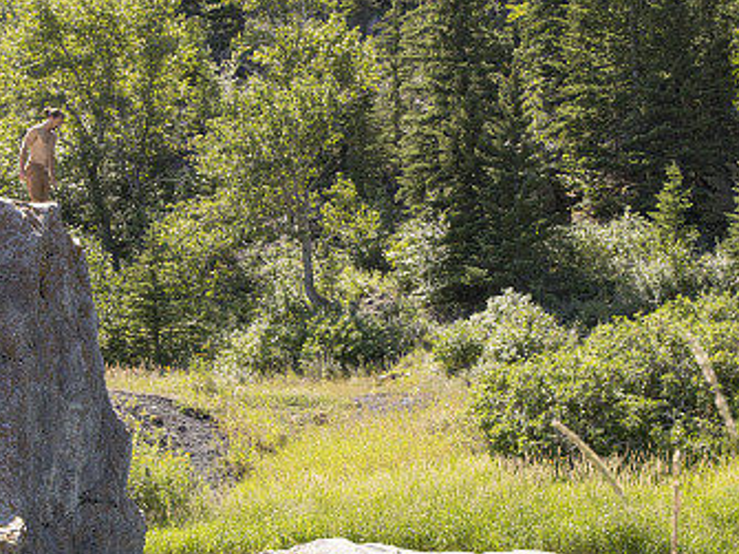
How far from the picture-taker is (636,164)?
47663 millimetres

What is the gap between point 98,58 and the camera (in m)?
48.9

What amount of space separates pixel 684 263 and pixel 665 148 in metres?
8.57

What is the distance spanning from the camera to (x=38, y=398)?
54.1 ft

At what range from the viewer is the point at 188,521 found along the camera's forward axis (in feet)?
72.3

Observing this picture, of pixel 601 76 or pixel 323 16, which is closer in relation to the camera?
pixel 601 76

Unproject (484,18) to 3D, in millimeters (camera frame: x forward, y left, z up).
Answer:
(42332, -3598, 8033)

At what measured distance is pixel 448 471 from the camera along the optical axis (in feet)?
67.1

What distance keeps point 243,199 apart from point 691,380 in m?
20.1

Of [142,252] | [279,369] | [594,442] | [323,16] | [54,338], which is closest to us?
[54,338]

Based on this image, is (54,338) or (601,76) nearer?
(54,338)

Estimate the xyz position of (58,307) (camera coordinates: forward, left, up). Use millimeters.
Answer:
(17299, 3988, -405)

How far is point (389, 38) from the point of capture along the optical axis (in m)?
64.1

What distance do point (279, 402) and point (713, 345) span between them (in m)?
10.5

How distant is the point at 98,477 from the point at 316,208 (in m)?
23.7

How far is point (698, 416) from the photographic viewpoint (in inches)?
883

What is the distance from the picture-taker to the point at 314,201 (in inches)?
1616

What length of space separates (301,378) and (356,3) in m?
45.0

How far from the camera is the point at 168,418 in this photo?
27.1 m

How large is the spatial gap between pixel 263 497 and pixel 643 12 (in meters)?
34.4

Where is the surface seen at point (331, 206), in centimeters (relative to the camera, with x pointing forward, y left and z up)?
(4135, 114, 215)

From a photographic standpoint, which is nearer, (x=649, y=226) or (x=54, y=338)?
(x=54, y=338)

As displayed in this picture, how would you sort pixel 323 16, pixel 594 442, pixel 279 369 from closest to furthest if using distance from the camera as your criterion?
pixel 594 442 < pixel 279 369 < pixel 323 16
